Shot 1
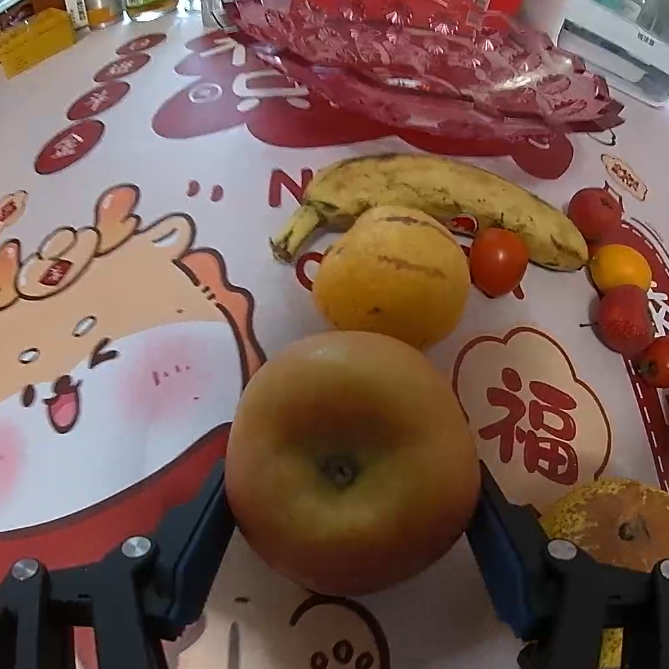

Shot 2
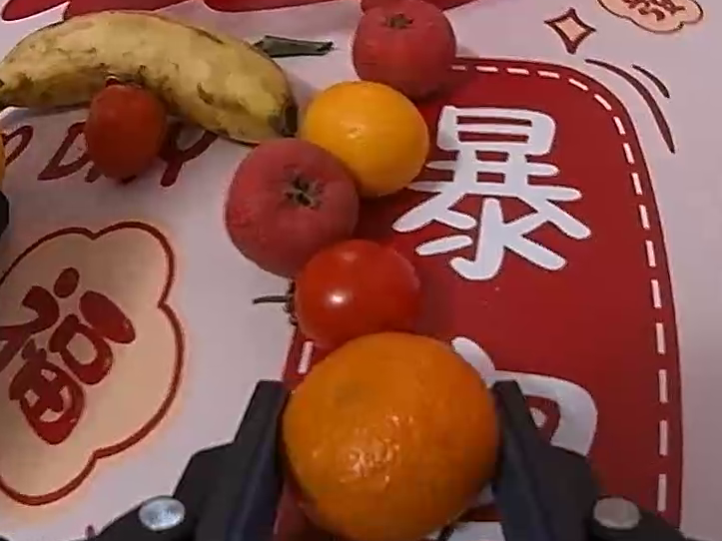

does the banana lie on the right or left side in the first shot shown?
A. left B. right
B.
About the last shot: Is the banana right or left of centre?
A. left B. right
A.
